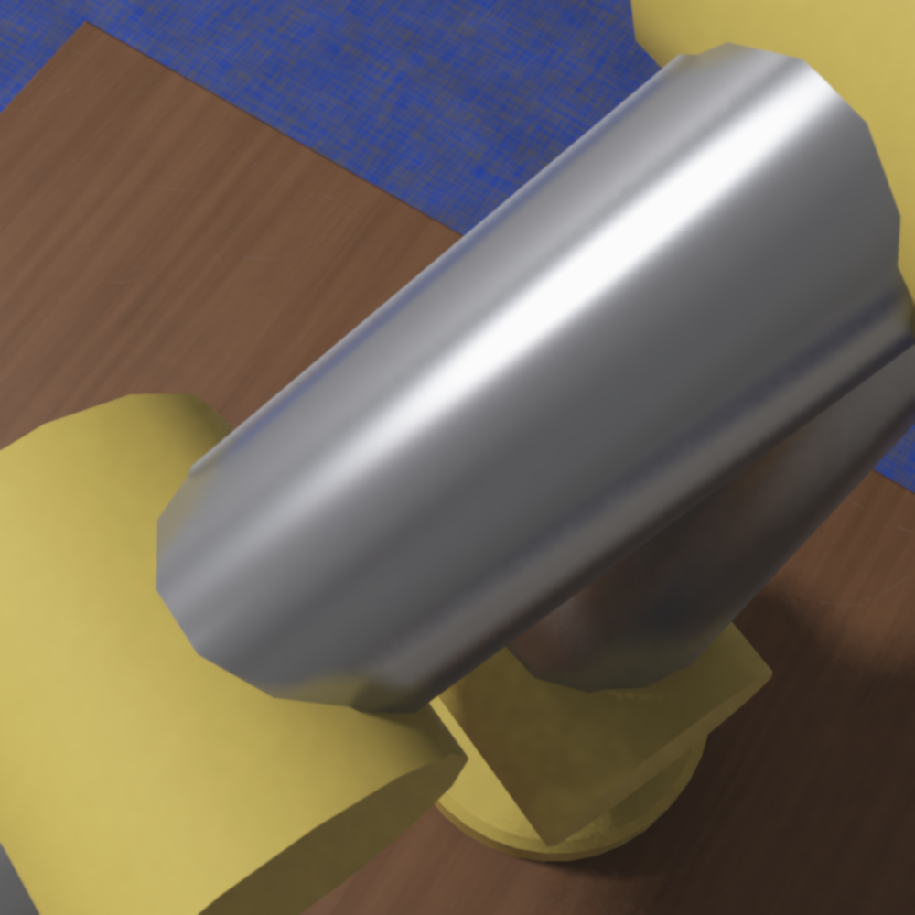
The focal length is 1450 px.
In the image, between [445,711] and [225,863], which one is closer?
[225,863]

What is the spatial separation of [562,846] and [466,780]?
4.4cm

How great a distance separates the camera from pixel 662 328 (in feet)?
0.843

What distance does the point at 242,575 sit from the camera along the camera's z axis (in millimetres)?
283

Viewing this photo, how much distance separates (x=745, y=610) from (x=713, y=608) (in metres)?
0.227

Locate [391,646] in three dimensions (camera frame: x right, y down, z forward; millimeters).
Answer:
(-13, 37, 283)

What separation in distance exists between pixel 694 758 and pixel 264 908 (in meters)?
0.279

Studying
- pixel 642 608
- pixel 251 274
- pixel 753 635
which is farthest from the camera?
pixel 251 274

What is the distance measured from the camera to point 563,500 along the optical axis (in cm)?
27.0

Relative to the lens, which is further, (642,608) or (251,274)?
(251,274)

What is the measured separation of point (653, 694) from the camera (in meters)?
0.440

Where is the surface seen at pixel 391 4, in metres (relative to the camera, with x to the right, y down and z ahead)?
(-0.068, -0.463, 1.483)

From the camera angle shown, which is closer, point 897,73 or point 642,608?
point 897,73

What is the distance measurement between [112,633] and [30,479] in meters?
0.038

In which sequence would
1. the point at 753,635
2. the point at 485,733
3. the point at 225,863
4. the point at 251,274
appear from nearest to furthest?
1. the point at 225,863
2. the point at 485,733
3. the point at 753,635
4. the point at 251,274

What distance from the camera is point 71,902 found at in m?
0.284

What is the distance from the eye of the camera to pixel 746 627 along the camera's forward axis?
611 mm

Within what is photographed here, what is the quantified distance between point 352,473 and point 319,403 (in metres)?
0.018

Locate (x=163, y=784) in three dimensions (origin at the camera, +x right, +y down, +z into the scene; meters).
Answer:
(-0.056, 0.062, 0.276)

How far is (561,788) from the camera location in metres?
0.448

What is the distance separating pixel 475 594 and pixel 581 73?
1.246m

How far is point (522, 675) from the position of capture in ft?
1.478

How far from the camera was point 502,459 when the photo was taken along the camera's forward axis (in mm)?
267
